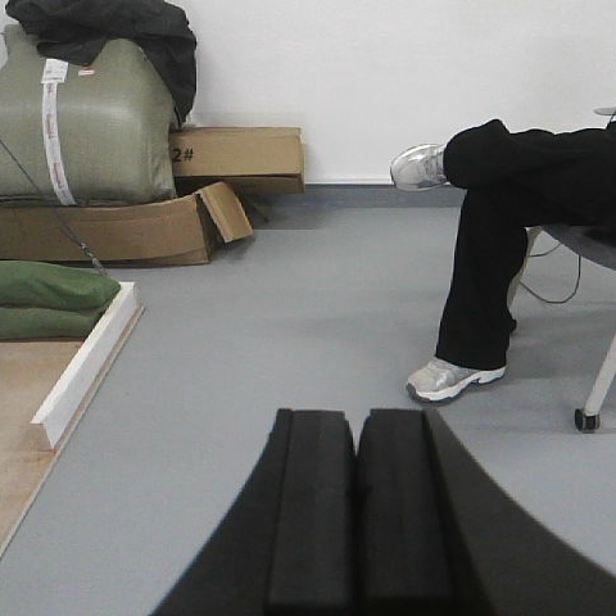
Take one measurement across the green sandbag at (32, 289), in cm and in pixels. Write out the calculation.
True size ≈ 12.3 cm
Endpoints: (32, 306), (33, 262)
Size in the image = sqrt((33 - 32)^2 + (306 - 262)^2) = 44 px
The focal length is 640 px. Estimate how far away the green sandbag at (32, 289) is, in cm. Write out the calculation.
Distance = focal length * true size / size in the image = 640 * 12.3 / 44 = 178.9 cm
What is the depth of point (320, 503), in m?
0.09
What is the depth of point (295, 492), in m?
0.10
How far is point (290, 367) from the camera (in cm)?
170.8
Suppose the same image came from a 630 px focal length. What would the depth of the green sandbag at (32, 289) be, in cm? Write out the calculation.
Distance = focal length * true size / size in the image = 630 * 12.3 / 44 = 176.1 cm
